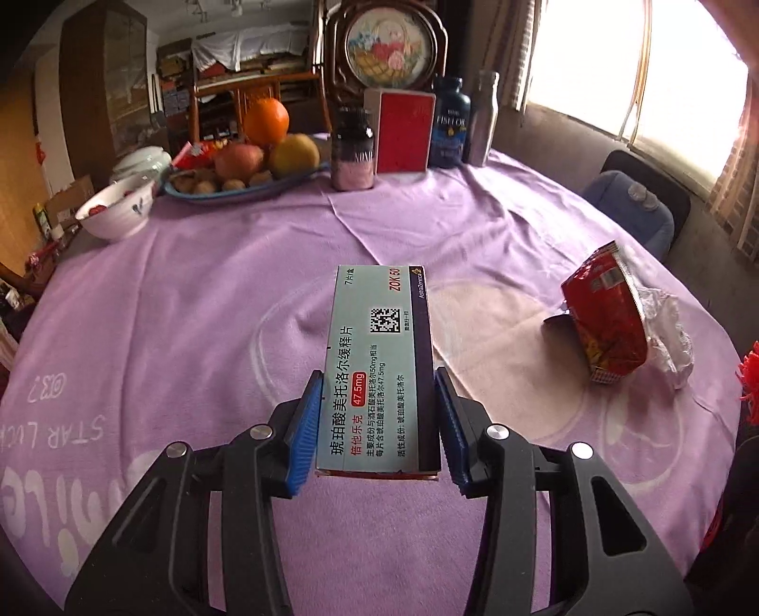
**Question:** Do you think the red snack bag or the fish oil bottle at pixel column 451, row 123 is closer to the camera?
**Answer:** The red snack bag

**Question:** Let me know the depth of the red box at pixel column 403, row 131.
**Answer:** About 40.3 centimetres

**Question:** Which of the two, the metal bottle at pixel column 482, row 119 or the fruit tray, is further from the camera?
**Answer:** The metal bottle

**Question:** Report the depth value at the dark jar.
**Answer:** About 34.2 centimetres

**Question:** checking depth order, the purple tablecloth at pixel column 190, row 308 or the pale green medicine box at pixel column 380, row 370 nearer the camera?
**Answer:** The pale green medicine box

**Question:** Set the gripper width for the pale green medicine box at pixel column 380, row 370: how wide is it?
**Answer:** About 4.4 centimetres

